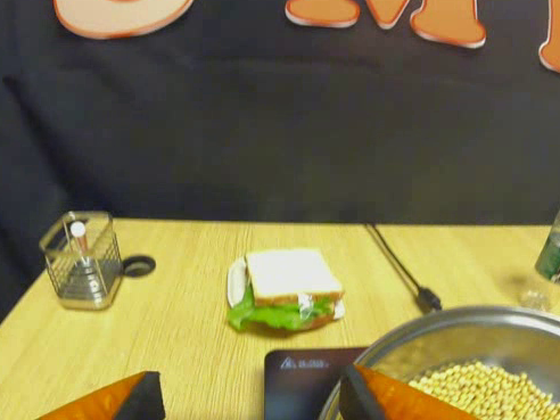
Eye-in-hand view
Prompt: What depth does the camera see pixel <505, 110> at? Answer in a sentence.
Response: It's roughly 54.8 centimetres from the lens.

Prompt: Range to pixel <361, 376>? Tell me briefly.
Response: 13.6 centimetres from the camera.

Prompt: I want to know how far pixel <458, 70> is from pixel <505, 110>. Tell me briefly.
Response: 13.6 centimetres

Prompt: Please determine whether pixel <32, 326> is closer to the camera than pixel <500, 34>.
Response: yes

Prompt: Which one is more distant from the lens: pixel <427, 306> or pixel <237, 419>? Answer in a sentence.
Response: That's pixel <427, 306>.

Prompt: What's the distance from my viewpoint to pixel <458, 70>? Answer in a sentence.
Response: Pixel <458, 70> sits about 50.7 centimetres away.

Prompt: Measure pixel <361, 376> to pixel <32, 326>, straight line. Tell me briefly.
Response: Somewhere around 42.8 centimetres.

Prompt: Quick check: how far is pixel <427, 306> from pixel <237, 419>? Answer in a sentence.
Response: That's roughly 30.2 centimetres.

